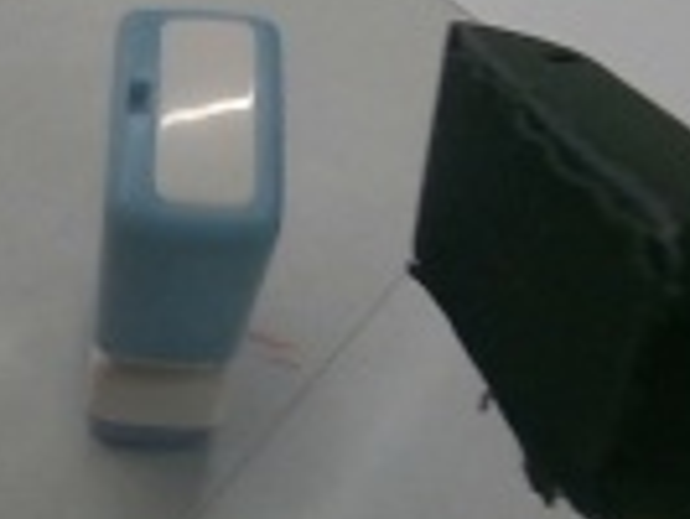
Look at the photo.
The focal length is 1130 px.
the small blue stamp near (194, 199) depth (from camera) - 4 in
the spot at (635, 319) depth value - 3 in
